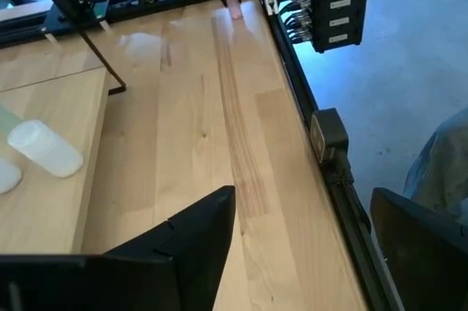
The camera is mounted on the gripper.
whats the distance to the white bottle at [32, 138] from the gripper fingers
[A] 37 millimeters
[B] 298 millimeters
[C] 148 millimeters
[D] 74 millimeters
[B] 298 millimeters

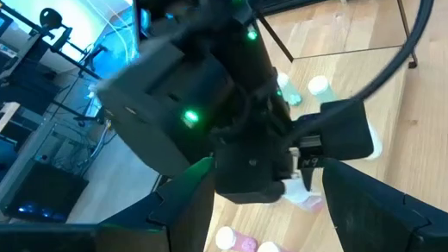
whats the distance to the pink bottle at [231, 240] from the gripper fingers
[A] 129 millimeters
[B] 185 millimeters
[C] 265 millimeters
[C] 265 millimeters

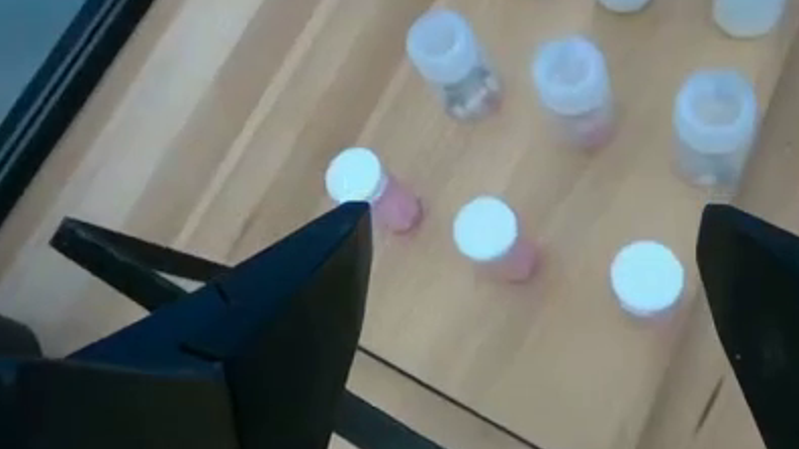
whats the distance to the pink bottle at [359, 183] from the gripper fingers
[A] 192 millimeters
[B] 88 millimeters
[A] 192 millimeters

